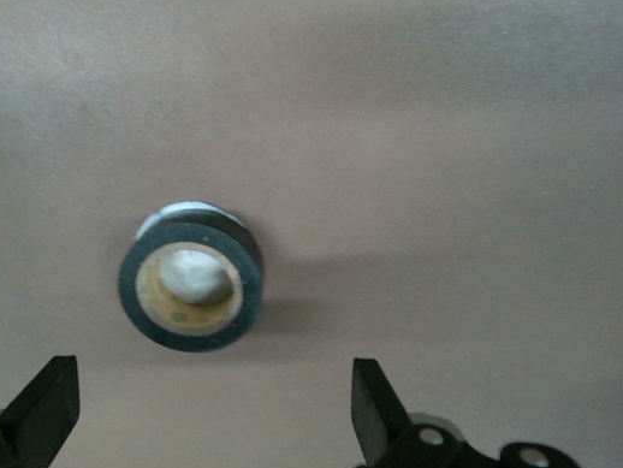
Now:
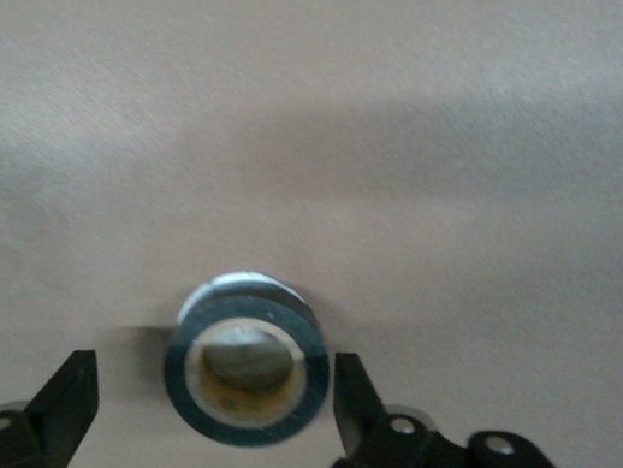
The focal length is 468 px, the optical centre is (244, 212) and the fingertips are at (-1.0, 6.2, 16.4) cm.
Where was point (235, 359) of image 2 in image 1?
[186, 278]
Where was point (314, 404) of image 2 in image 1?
[250, 314]
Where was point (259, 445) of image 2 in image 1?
[205, 350]
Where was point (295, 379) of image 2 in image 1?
[233, 294]
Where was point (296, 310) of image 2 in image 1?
[230, 234]
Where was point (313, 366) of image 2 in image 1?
[247, 282]
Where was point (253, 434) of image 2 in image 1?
[200, 341]
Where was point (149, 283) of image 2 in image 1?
[104, 215]
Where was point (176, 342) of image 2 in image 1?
[126, 265]
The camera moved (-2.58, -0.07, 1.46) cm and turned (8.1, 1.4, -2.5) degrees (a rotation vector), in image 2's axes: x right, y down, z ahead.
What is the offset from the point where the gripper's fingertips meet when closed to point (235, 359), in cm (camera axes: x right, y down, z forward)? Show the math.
Same point in image 1: (186, 278)
Lens distortion: small
With the camera's turn undone = (186, 278) rotated by (-8.1, -1.4, 2.5) degrees = (168, 345)
Parallax in x = 168 − 235 = -67 px
Pixels from centre = 168 − 244 = -76 px
Depth = (focal length × move right − pixels from centre × move ahead) / parallax = (468 × (-2.58) − (-76) × 1.46) / (-67) = (-1207.44 − (-110.96)) / (-67) = -1096.48 / (-67) = 16.4 cm
Right of the camera = (x − centre x) × depth / focal length = (235 − 244) × 16.4 / 468 = -0.3 cm
Down from the camera = (y − centre y) × depth / focal length = (359 − 212) × 16.4 / 468 = 5.2 cm
Offset = (right, down, depth) − fingertips = (-0.3, 5.2, 16.4) − (-1.0, 6.2, 16.4) = (0.7, -1.0, 0.0) cm
Would the fingertips close on that exact spot? maybe
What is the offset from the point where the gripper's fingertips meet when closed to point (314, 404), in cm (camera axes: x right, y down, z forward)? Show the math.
Same point in image 1: (250, 314)
Lens distortion: small
With the camera's turn undone = (250, 314) rotated by (-8.1, -1.4, 2.5) degrees = (232, 386)
Parallax in x = 232 − 314 = -82 px
Pixels from centre = 232 − 244 = -12 px
Depth = (focal length × move right − pixels from centre × move ahead) / parallax = (468 × (-2.58) − (-12) × 1.46) / (-82) = (-1207.44 − (-17.52)) / (-82) = -1189.92 / (-82) = 14.5 cm
Right of the camera = (x − centre x) × depth / focal length = (314 − 244) × 14.5 / 468 = 2.2 cm
Down from the camera = (y − centre y) × depth / focal length = (404 − 212) × 14.5 / 468 = 5.9 cm
Offset = (right, down, depth) − fingertips = (2.2, 5.9, 14.5) − (-1.0, 6.2, 16.4) = (3.2, -0.3, -1.9) cm
Would the fingertips close on that exact spot? maybe
